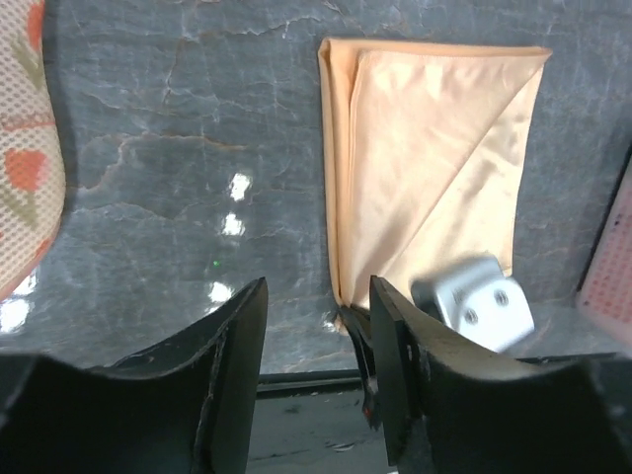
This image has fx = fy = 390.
Camera distance of the point at (x=40, y=54)? -> 19.2 centimeters
So is the point at (x=298, y=84) further from the camera than 60 centimeters, would you say? Write 1 for yes and 0 for no. -> 0
Quick one: depth of the point at (x=299, y=256)? -> 32.1 centimeters
Not the pixel distance, the real one: how far is the point at (x=298, y=84) from the point at (x=271, y=311)? -> 17.9 centimeters
